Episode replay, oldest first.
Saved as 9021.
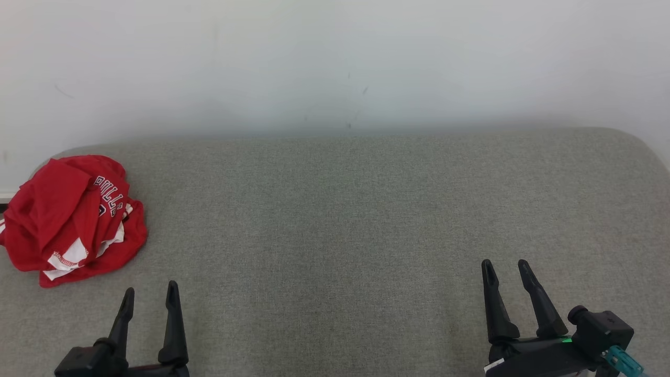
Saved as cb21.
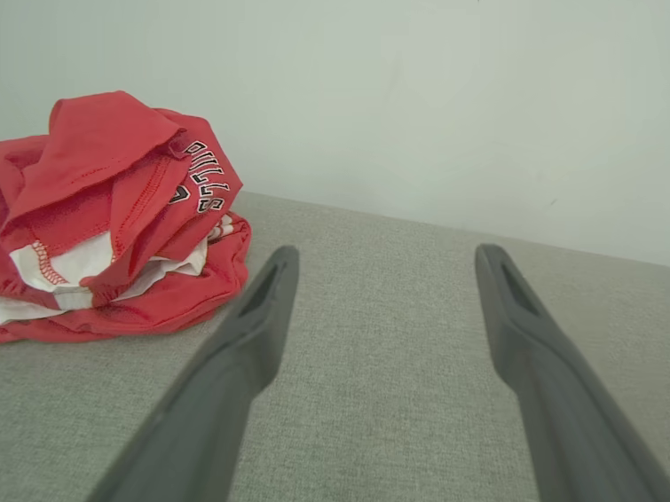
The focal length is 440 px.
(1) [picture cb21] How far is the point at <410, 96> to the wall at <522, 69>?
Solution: 15 cm
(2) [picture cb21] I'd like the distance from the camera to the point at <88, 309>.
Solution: 27 cm
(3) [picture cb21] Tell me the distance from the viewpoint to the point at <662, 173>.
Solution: 57 cm
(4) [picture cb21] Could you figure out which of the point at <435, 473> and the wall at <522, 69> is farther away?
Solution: the wall at <522, 69>
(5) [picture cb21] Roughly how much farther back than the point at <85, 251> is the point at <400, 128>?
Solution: 33 cm
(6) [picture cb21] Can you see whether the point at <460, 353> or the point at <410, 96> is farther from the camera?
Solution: the point at <410, 96>
